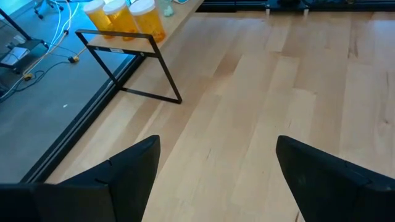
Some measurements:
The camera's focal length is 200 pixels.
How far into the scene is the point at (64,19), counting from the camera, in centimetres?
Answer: around 336.5 cm
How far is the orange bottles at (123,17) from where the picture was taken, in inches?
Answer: around 14.7 in
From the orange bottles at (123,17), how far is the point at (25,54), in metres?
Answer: around 3.450 m
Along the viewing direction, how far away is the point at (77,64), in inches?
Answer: around 96.3 in
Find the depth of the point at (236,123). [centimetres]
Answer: around 40.9 cm
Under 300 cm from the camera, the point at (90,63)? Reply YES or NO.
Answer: YES
